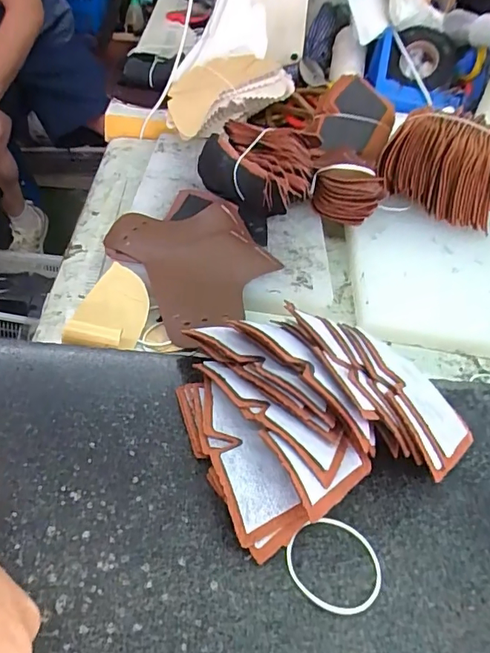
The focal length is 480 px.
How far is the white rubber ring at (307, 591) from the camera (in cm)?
25.4
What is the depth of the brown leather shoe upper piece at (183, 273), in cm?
45.0
